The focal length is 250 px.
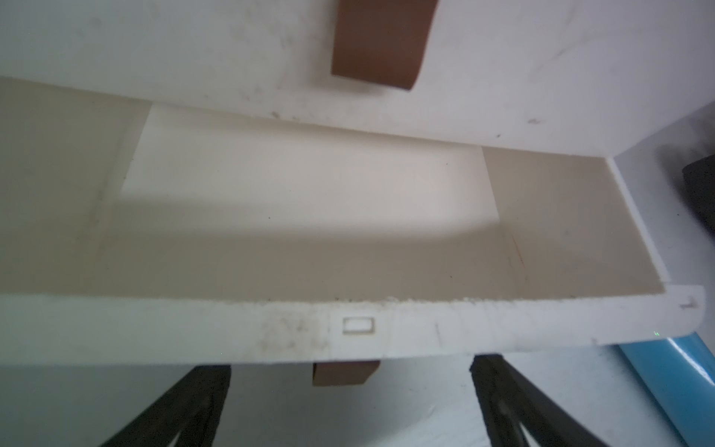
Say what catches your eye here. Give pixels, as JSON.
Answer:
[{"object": "brown handle", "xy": [344, 373]}]

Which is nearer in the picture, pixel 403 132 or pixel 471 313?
pixel 471 313

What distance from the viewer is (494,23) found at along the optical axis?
0.231 ft

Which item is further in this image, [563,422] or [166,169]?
[166,169]

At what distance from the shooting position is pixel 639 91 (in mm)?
93

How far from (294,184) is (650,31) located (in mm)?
149

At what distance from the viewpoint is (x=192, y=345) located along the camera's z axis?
6.1cm

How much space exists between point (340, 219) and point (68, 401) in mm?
141

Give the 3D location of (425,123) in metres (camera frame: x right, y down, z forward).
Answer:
(0.028, -0.035, 0.098)

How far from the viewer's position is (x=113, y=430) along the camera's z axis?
0.347 ft

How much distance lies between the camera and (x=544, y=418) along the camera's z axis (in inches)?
2.44

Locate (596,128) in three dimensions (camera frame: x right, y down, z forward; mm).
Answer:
(103, -36, 106)

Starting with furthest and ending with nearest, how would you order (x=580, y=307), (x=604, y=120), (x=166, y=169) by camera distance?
1. (x=166, y=169)
2. (x=604, y=120)
3. (x=580, y=307)

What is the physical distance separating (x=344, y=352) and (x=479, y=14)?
9.3cm

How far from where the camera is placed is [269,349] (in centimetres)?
6.4

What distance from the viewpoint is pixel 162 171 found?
0.455ft

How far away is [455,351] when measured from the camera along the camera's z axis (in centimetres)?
7.2

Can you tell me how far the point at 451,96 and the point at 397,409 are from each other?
0.448 ft
